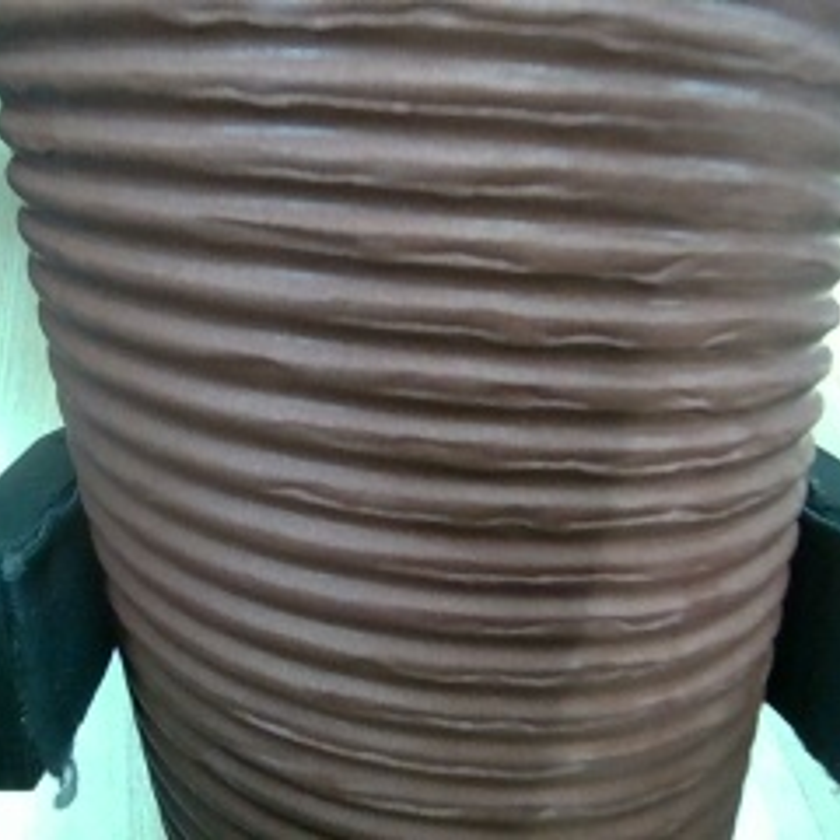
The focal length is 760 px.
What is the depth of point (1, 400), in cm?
24.2
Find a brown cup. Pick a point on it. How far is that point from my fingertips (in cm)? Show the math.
Where the fingertips would meet: at (408, 463), depth ≈ 11.2 cm
Brown cup: at (428, 232), depth ≈ 4.8 cm
Ahead = object depth - fingertip depth = 4.8 - 11.2 = -6.4 cm
Right of the fingertips ≈ -0.4 cm
Down from the fingertips ≈ -1.8 cm
Straight-line distance = sqrt(ahead^2 + right^2 + down^2) = sqrt((-6.4)^2 + (-0.4)^2 + (-1.8)^2) = 6.7 cm
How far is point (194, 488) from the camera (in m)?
0.059
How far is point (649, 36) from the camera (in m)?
0.044
